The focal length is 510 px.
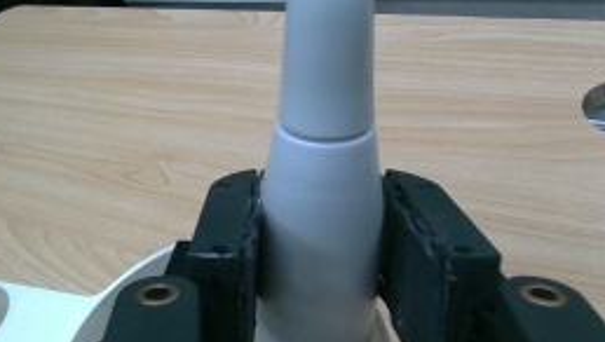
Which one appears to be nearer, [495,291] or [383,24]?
[495,291]

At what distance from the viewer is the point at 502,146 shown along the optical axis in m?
0.270

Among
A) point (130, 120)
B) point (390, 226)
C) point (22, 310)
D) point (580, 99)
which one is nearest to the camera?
point (390, 226)

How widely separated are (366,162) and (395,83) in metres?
0.244

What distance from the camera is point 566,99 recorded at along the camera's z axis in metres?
0.286

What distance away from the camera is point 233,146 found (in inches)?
12.05

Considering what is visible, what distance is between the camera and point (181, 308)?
65mm

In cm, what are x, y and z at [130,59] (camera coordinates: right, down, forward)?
(-13.7, -8.8, 39.9)

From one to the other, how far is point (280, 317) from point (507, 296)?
0.041 metres

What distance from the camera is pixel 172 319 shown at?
6.3 centimetres

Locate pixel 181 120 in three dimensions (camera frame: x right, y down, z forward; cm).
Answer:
(-7.9, -3.3, 33.2)

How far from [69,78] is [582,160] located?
357mm

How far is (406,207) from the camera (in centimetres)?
9.1

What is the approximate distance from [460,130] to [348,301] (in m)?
0.211

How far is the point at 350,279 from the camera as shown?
9.1 cm

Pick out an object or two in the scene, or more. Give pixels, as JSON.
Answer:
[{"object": "mug", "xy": [5, 326]}, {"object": "stick", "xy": [322, 76]}]

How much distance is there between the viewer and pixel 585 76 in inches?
11.66

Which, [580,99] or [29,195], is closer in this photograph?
[580,99]
